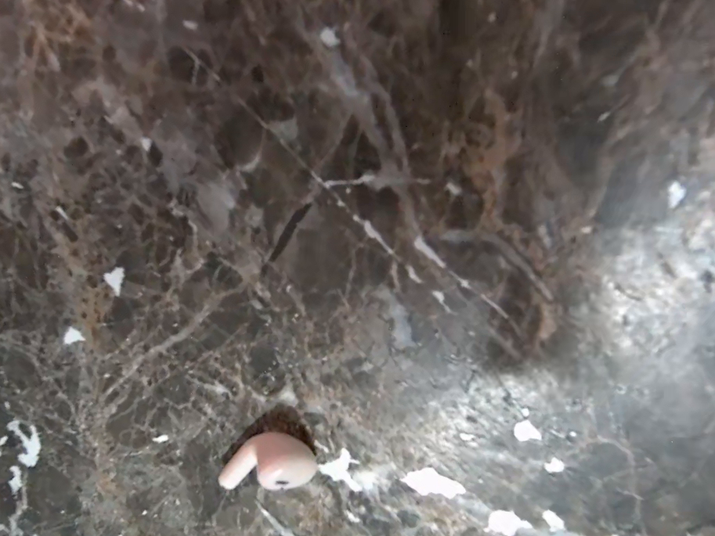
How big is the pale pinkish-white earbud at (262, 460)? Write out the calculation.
Real size ≈ 2.6 cm
Edges: (230, 460), (316, 461)
Size in the image = sqrt((316 - 230)^2 + (461 - 460)^2) = 86 px
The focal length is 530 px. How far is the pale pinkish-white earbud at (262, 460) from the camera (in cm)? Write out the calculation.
Distance from the camera = focal length * real size / size in the image = 530 * 2.6 / 86 = 16.0 cm
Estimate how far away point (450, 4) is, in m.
0.095
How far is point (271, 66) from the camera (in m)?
0.110
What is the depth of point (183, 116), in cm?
12.1
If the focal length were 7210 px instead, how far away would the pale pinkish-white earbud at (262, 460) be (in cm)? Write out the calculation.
Distance from the camera = focal length * real size / size in the image = 7210 * 2.6 / 86 = 218.0 cm
